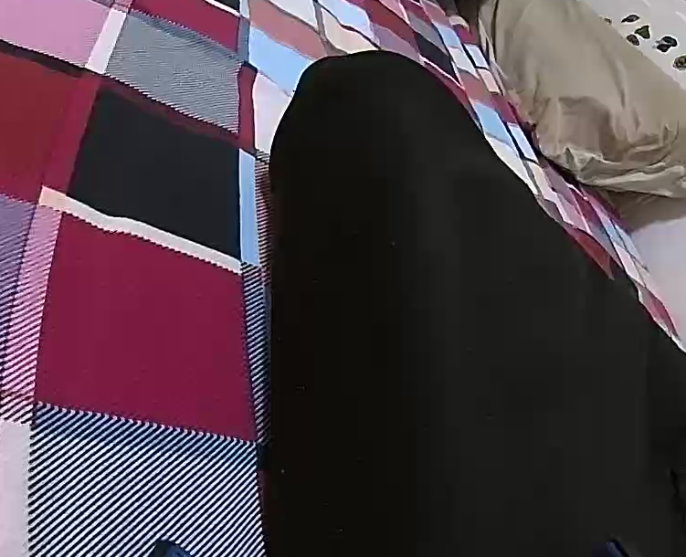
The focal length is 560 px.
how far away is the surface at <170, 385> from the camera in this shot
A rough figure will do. 13 centimeters
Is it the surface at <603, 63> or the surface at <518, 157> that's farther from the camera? the surface at <603, 63>
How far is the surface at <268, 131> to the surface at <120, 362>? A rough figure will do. 13 centimeters
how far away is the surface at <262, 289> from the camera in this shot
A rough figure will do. 17 centimeters
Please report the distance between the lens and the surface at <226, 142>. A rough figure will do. 20 centimeters
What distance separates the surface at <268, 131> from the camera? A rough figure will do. 23 centimeters
